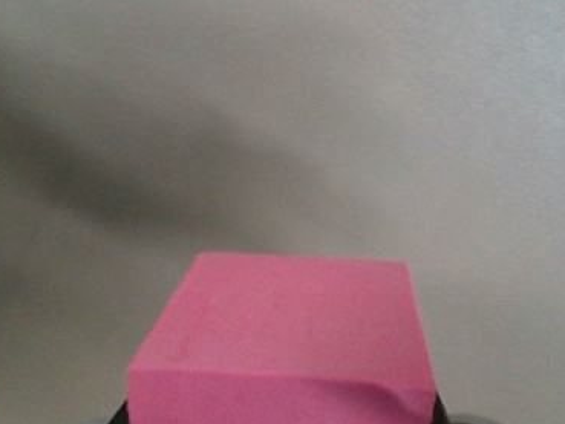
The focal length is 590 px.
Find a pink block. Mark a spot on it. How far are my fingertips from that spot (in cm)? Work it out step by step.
Where the fingertips would meet: at (289, 377), depth: about 16.4 cm
Pink block: at (282, 389), depth: about 10.7 cm
Forward = object depth - fingertip depth = 10.7 - 16.4 = -5.7 cm
Right of the fingertips: about 0.2 cm
Down from the fingertips: about -1.8 cm
Straight-line distance = sqrt(forward^2 + right^2 + down^2) = sqrt((-5.7)^2 + 0.2^2 + (-1.8)^2) = 6.0 cm
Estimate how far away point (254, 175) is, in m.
0.31
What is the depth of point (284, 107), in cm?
29.8
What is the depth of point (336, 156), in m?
0.30
